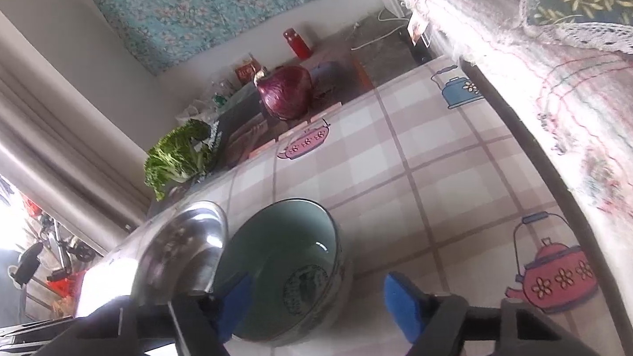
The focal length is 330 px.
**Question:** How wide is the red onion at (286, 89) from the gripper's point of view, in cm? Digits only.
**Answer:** 8.3

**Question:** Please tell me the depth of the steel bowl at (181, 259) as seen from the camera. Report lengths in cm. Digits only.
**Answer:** 37.0

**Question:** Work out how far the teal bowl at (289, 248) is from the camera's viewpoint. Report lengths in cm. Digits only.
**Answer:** 27.3

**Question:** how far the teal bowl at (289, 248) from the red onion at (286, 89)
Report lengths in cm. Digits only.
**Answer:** 30.5

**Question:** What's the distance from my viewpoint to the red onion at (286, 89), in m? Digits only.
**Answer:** 0.492

